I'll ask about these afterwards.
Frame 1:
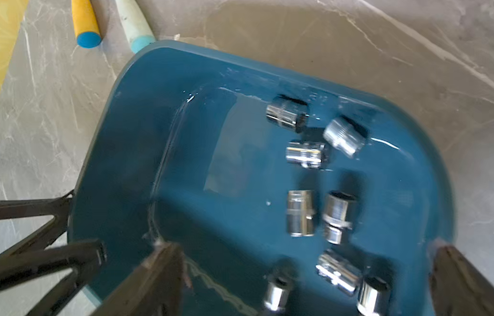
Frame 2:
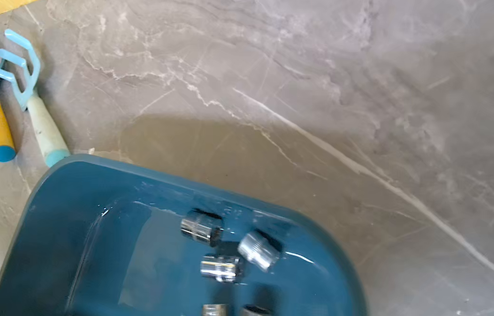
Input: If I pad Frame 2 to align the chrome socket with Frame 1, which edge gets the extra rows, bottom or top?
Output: bottom
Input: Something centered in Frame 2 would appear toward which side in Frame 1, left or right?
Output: right
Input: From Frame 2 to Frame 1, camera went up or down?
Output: down
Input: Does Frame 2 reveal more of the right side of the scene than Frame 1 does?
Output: yes
